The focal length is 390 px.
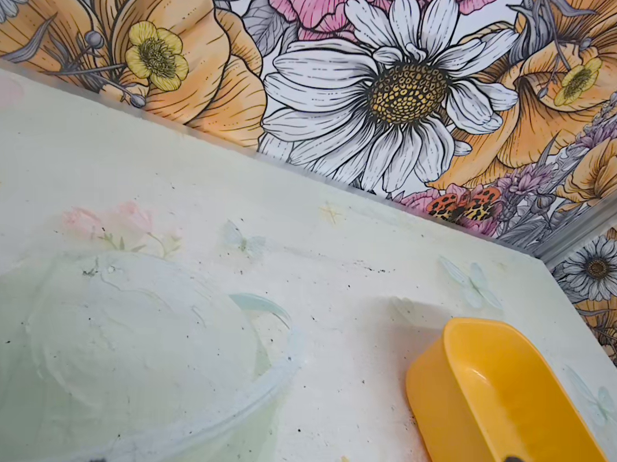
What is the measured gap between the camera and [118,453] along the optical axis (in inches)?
7.82

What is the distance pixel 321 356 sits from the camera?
32.0 cm

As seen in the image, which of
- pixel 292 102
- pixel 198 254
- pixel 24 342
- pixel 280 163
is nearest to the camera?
pixel 24 342

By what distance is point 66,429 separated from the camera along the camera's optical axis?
0.193 meters

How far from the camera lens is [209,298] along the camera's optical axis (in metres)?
0.295

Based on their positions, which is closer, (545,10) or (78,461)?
(78,461)

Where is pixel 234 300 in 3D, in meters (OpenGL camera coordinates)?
(-0.060, -0.052, -0.309)

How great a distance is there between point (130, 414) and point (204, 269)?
0.398 ft

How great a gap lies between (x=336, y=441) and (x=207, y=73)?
35.3 centimetres

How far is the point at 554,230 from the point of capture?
0.814 meters

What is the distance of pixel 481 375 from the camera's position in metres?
0.415

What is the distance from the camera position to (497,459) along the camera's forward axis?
0.829ft

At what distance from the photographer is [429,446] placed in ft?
1.003

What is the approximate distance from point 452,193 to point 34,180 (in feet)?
1.870

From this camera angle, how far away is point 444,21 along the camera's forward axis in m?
0.447

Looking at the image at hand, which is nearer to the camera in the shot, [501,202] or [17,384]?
[17,384]

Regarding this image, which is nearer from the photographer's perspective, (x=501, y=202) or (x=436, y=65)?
(x=436, y=65)

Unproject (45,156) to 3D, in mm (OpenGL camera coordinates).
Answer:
(-198, 51, -298)

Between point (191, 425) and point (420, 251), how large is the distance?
1.279ft

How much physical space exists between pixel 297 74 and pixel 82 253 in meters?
0.288

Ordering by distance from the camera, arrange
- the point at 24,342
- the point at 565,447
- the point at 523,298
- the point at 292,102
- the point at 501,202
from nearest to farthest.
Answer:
the point at 24,342 → the point at 565,447 → the point at 292,102 → the point at 523,298 → the point at 501,202

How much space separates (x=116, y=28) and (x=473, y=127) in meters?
0.454

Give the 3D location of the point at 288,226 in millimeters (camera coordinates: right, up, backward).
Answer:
(-21, 4, -410)
